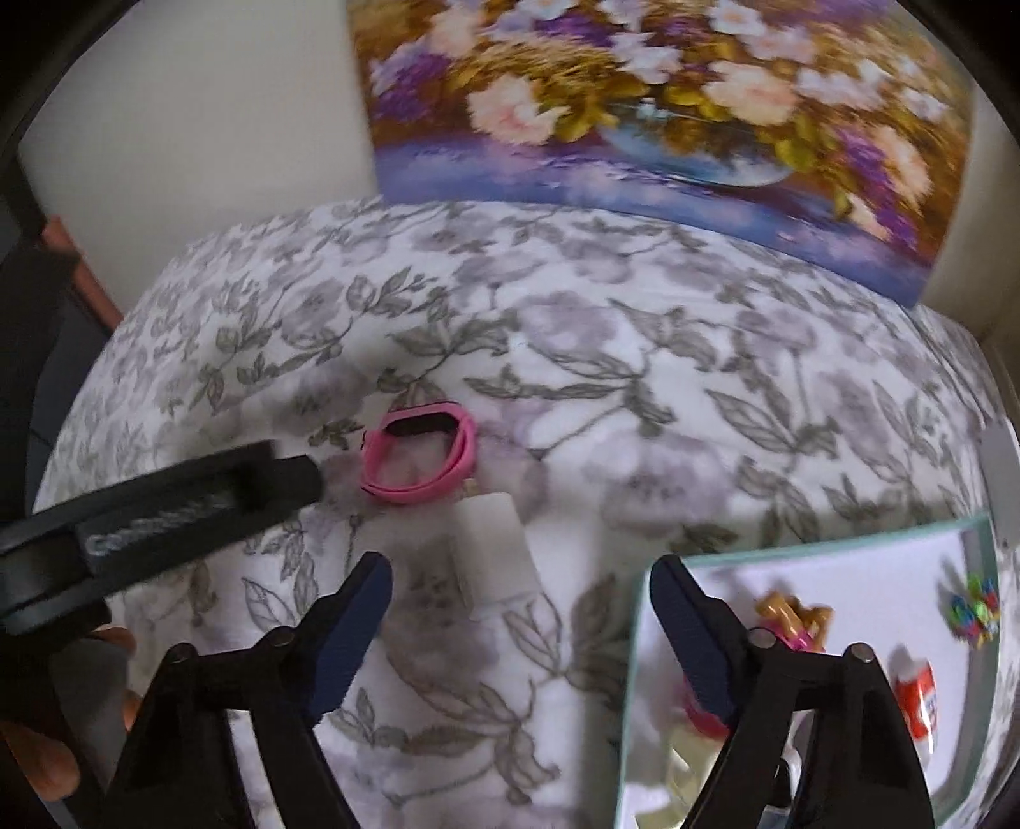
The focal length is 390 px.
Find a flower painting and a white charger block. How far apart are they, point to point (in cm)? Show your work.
Flower painting: pixel (713, 139), depth: about 21.2 cm
White charger block: pixel (497, 571), depth: about 13.7 cm
Offset across the image: about 33.8 cm
Depth offset = 21.2 - 13.7 = 7.5 cm
Total distance = sqrt(offset across the image^2 + depth offset^2) = sqrt(33.8^2 + 7.5^2) = 34.6 cm
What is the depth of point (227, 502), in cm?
7.2
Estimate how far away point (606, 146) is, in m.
0.251
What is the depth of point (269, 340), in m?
0.268
